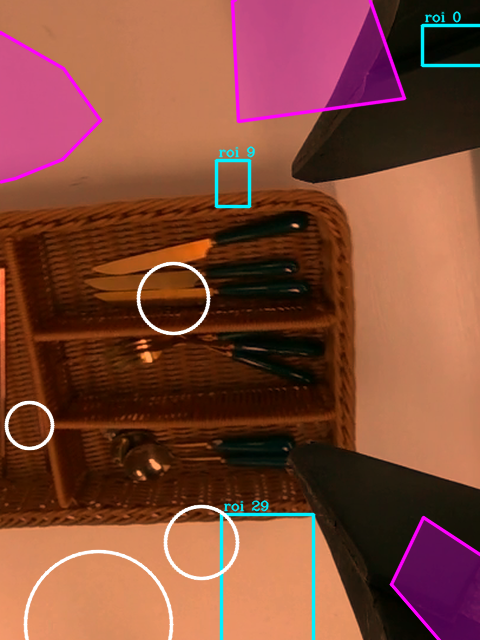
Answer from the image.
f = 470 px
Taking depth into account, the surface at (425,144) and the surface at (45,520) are 47 centimeters apart.
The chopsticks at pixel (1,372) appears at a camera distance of 46 centimeters.
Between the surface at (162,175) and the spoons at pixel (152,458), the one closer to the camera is the surface at (162,175).
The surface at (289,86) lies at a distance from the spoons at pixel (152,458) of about 36 centimeters.
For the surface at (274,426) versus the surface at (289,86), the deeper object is the surface at (274,426).
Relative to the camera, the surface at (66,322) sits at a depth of 41 centimeters.
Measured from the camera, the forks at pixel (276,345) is 42 centimeters away.
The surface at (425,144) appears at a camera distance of 11 centimeters.
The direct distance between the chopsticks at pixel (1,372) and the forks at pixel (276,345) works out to 27 centimeters.
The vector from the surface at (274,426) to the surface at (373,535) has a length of 37 centimeters.
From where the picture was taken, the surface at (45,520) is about 45 centimeters away.
